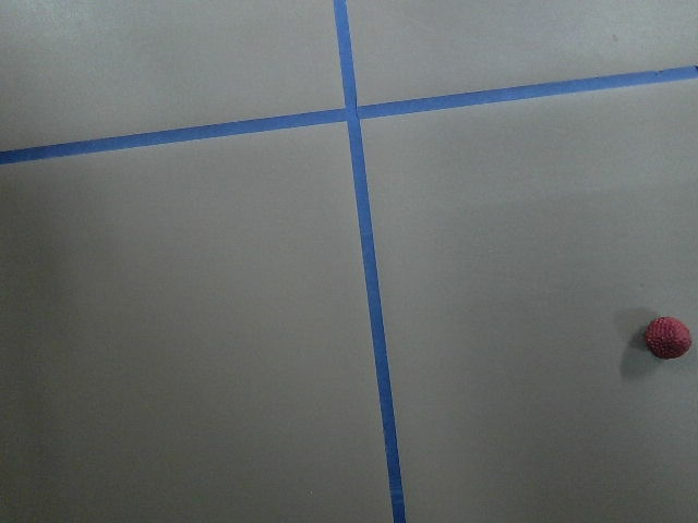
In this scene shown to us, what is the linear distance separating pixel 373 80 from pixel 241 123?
0.107m

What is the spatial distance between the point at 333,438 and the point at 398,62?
29.7cm

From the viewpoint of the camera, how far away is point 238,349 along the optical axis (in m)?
0.399

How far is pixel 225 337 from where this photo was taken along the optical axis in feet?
1.307

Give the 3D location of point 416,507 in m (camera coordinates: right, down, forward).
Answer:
(0.052, 0.192, 0.400)

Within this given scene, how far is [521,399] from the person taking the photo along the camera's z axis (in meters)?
0.396

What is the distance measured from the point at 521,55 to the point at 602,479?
33.7cm

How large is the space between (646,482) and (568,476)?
6.1cm

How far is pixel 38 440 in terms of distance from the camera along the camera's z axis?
0.403 meters

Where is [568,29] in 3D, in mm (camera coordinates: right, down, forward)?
(167, -179, 386)

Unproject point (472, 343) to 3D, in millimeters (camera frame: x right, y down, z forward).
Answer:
(96, 62, 395)

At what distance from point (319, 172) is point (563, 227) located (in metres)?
0.193

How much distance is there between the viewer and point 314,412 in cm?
39.9

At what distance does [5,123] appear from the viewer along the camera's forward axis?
39.6 cm

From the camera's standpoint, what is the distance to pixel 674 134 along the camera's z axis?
38.7cm

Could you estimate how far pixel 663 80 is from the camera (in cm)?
38.6

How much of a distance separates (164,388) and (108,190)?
0.531 feet

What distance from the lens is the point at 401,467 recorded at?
399 mm
